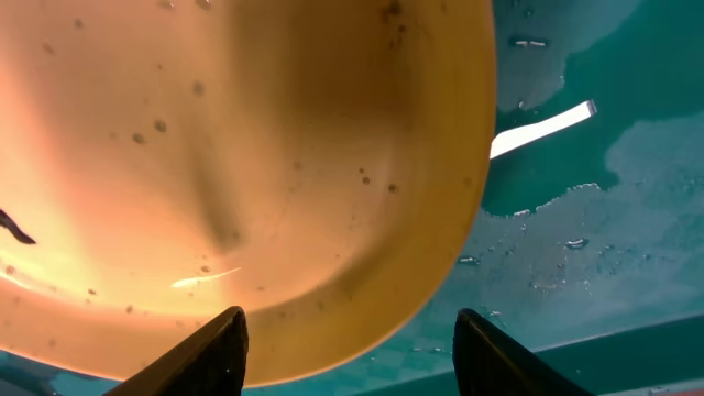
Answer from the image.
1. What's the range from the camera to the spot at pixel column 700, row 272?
That's 109 mm.
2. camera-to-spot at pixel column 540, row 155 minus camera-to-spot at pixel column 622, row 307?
My estimate is -30 mm.
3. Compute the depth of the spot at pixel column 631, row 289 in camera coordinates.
Close to 115 mm.
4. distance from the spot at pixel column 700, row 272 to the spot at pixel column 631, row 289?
That's roughly 18 mm.
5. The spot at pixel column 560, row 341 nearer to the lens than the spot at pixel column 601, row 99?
No.
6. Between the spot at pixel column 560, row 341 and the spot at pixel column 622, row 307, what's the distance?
About 25 mm apart.
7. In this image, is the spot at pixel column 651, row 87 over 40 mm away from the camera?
Yes.
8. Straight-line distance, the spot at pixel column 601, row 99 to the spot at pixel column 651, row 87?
Around 10 mm, point to point.
